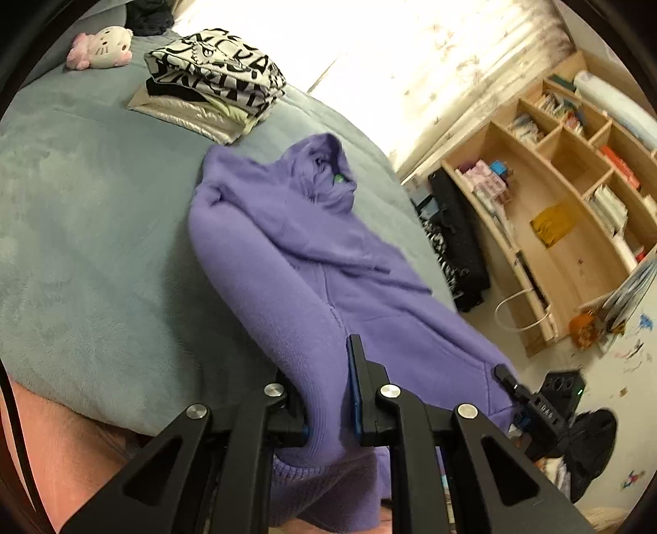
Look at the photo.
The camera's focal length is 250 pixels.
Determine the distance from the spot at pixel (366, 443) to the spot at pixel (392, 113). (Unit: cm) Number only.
161.4
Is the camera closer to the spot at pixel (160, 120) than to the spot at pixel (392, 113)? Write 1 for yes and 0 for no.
1
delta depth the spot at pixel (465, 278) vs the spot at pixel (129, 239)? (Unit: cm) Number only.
89.3
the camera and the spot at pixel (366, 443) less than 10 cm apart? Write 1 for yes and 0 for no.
1
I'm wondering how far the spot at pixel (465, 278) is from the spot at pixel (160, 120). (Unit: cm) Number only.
132.1
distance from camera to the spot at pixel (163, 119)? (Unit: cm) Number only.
37.0
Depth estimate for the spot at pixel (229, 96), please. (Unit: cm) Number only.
37.7
